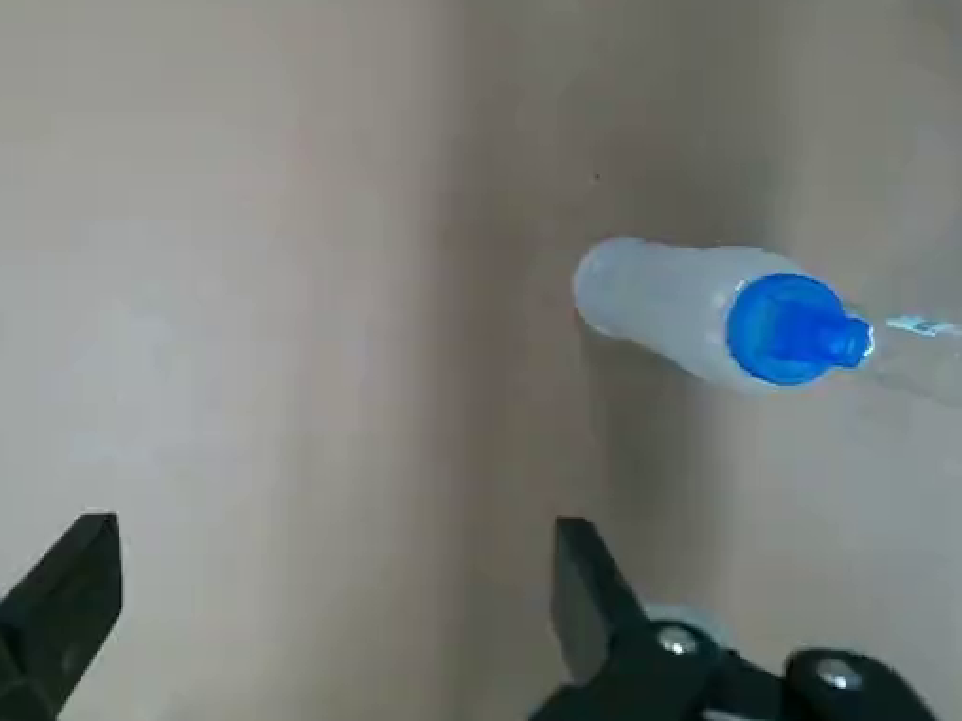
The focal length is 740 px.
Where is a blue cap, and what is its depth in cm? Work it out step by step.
Pixel: (790, 332)
Endpoints: (800, 275), (800, 383)
Apparent span = 383 − 275 = 108 px
Physical span ≈ 5.9 cm
Depth = focal length × physical span / apparent span = 740 × 5.9 / 108 = 40.4 cm
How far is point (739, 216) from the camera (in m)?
0.647
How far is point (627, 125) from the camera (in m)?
0.632
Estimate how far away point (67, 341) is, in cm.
61.1
